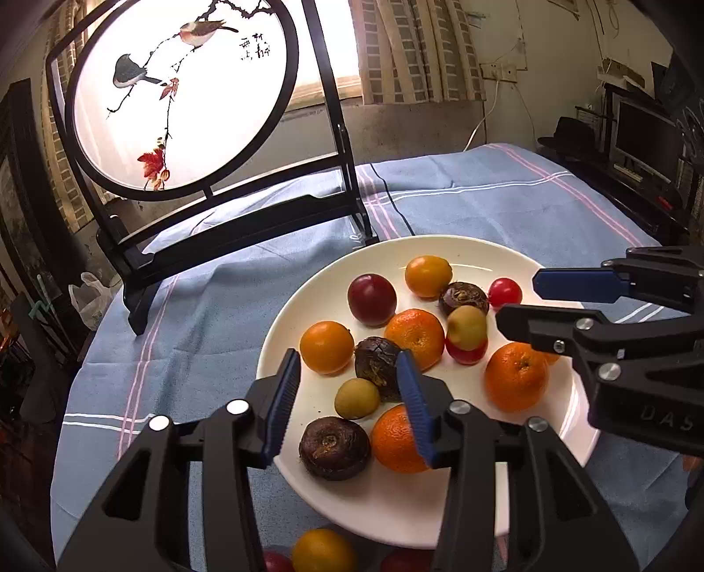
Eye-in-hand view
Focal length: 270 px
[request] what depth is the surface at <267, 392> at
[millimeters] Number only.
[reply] 89
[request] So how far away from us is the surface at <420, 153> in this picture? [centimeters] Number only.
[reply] 95.1
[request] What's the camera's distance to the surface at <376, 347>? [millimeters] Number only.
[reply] 160
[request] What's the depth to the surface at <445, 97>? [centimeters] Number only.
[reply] 67.1
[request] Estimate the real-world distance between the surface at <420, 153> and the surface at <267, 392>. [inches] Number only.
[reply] 42.7
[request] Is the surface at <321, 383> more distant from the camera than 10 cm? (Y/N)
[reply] Y.
